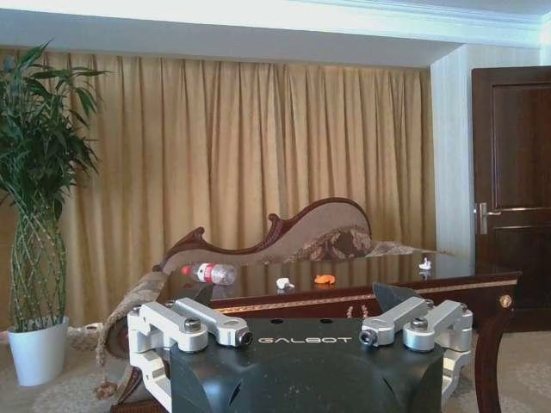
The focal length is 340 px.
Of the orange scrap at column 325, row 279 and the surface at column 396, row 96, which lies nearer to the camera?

orange scrap at column 325, row 279

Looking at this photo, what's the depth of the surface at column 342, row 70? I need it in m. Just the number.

3.28

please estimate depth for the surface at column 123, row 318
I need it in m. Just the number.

1.42

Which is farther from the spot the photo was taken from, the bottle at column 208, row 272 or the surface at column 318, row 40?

surface at column 318, row 40

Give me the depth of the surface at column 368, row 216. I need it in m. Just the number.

3.36

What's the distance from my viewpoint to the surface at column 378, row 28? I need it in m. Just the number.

2.45

